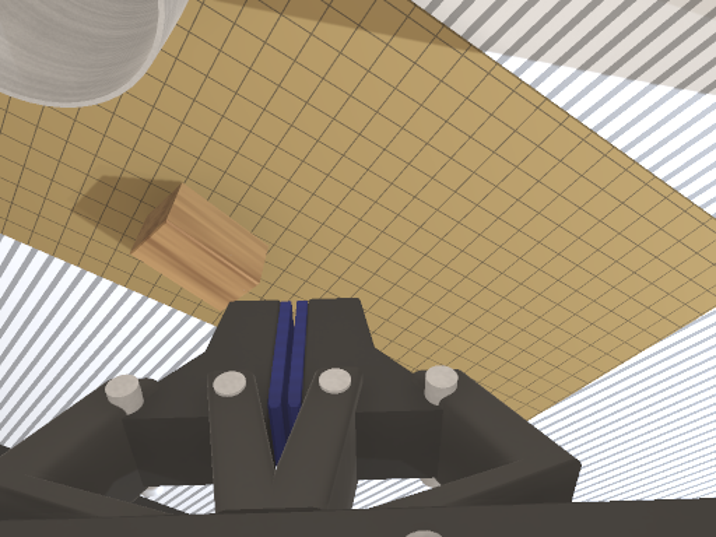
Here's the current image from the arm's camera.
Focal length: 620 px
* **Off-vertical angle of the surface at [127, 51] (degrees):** 1°
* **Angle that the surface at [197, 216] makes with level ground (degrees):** 90°
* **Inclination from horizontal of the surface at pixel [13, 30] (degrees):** 89°
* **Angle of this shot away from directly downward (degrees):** 44°
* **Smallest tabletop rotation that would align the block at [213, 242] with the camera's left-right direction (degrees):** 46°
